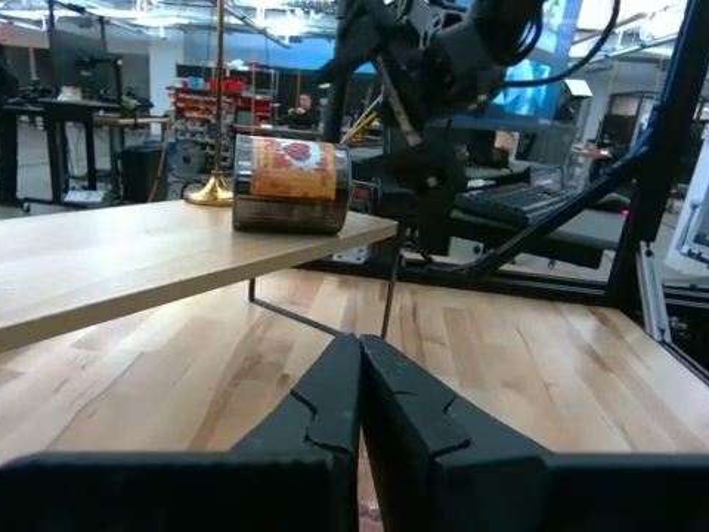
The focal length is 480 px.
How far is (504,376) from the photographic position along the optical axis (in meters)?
0.457

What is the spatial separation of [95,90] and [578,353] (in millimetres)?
3053

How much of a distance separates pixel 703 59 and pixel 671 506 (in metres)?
0.732

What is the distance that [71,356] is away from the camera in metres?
0.393

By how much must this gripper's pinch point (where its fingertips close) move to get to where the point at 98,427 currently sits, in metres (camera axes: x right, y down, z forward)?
(-0.182, 0.095, 0.212)

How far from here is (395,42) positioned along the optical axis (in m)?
0.423

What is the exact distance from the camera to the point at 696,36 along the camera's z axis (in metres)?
0.593

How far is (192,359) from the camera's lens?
0.411 metres

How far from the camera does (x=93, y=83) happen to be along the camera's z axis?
2714mm

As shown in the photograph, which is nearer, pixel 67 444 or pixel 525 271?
pixel 67 444

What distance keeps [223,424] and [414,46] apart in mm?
351

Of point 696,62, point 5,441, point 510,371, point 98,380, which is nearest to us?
point 5,441

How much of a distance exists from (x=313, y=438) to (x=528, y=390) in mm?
418

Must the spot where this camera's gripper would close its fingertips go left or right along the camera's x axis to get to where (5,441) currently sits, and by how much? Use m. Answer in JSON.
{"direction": "left", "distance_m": 0.235}

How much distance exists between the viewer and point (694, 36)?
1.946 feet

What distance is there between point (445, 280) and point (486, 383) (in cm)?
24.6

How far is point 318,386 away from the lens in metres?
0.077

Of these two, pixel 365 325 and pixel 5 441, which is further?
pixel 365 325

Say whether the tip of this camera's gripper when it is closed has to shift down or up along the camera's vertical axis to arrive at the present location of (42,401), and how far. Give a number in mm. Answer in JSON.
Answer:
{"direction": "down", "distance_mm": 82}

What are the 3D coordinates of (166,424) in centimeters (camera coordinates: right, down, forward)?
(-13.6, 11.5, 33.3)

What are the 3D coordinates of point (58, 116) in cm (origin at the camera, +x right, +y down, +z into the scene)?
(-168.0, -85.2, 256.7)

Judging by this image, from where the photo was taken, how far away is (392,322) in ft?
1.755

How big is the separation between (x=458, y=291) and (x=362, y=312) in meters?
0.174

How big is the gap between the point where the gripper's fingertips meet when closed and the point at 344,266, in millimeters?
544

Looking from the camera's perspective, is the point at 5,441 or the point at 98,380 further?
the point at 98,380

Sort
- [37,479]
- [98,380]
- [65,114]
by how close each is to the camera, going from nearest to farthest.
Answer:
1. [37,479]
2. [98,380]
3. [65,114]

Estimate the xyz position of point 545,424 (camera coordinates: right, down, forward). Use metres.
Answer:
(0.151, 0.127, 0.392)
